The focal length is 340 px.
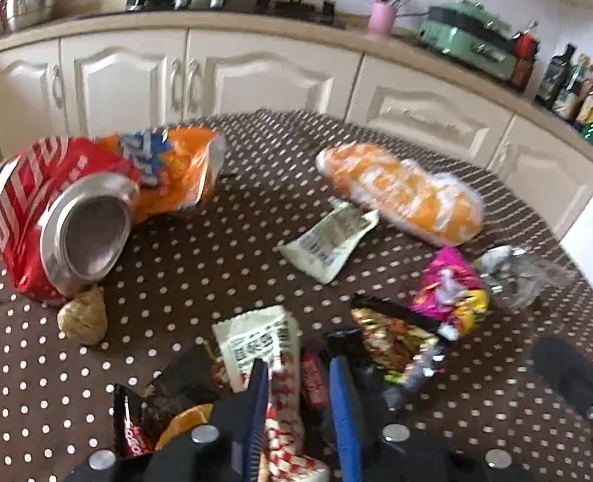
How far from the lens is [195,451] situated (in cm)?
6.5

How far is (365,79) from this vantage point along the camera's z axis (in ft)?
2.35

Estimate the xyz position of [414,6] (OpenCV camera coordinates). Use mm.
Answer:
(412, -859, 956)

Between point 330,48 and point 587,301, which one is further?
point 330,48

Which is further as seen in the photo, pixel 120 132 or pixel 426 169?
pixel 120 132

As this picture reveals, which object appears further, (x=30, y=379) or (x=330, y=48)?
(x=330, y=48)

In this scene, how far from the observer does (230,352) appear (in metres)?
0.14

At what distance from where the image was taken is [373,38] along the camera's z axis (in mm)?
709

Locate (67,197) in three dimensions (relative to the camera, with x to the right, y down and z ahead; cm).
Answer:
(-10.4, -2.3, 12.9)

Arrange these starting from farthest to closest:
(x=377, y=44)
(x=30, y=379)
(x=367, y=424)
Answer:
1. (x=377, y=44)
2. (x=30, y=379)
3. (x=367, y=424)

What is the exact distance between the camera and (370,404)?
0.283 feet

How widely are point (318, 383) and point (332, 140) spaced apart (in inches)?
10.41

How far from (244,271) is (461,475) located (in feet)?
0.51

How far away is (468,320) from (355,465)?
11.4cm

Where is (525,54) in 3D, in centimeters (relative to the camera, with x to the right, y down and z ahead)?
(76.2, -66.3, 83.1)

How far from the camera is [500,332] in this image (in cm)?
18.8

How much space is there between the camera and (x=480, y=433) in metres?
0.13

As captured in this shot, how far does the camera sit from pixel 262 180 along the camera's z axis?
26.6 centimetres

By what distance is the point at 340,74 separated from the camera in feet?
2.35

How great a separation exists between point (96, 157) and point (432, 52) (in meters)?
0.96

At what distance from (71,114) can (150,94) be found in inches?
11.59

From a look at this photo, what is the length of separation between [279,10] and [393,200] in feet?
3.04

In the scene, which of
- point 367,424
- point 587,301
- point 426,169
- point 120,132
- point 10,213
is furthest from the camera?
point 120,132
